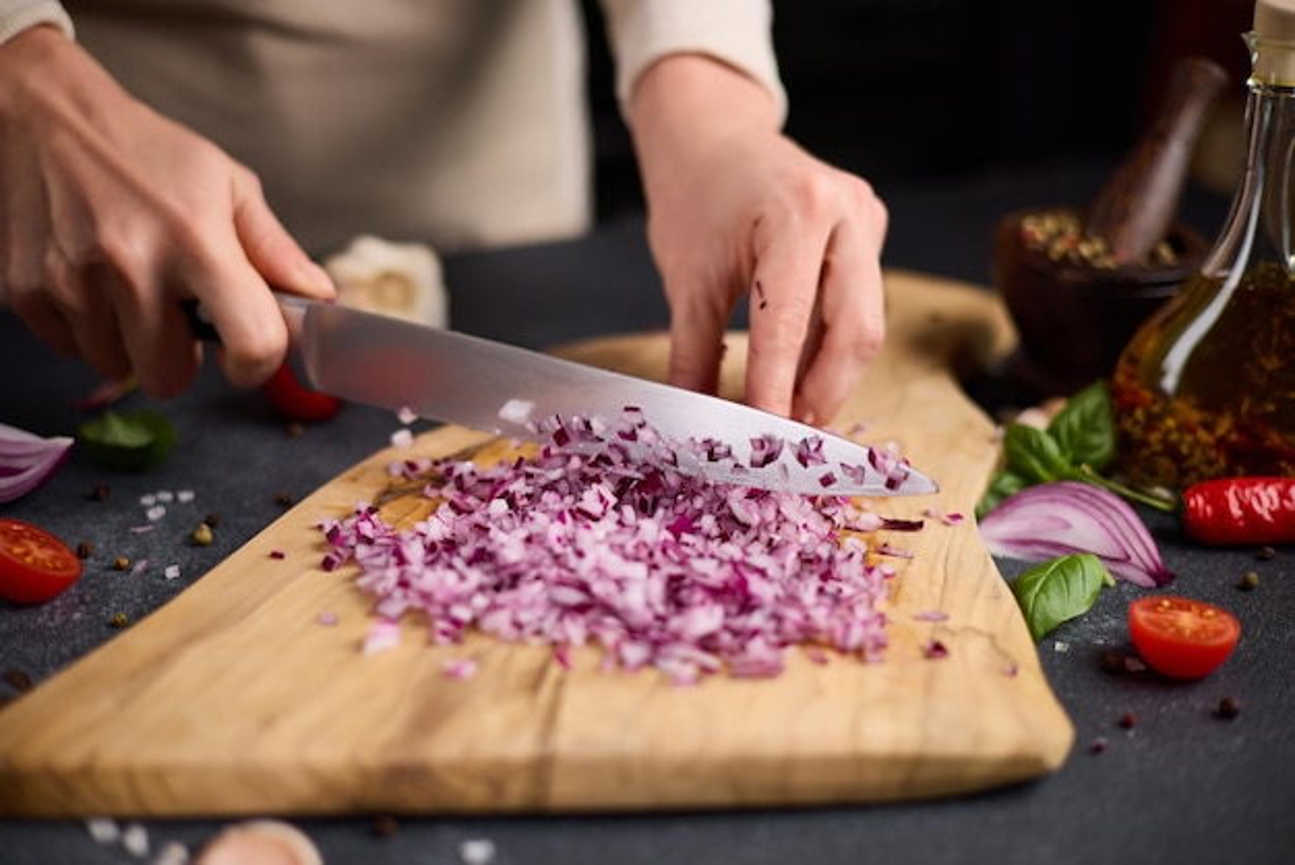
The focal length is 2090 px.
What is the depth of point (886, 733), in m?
0.543
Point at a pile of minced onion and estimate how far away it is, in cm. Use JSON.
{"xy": [623, 559], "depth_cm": 59.5}
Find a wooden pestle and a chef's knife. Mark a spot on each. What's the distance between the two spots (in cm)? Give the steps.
Wooden pestle: at (1155, 166), depth ~ 75.7 cm
Chef's knife: at (571, 400), depth ~ 65.5 cm
Difference across the image ~ 22.5 cm
Depth difference = 75.7 - 65.5 = 10.2 cm
Straight-line distance = sqrt(difference across the image**2 + depth difference**2) = sqrt(22.5**2 + 10.2**2) = 24.7 cm
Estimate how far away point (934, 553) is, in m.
0.630
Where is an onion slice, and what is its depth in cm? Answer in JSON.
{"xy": [1074, 530], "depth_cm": 64.9}
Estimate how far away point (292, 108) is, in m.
0.851
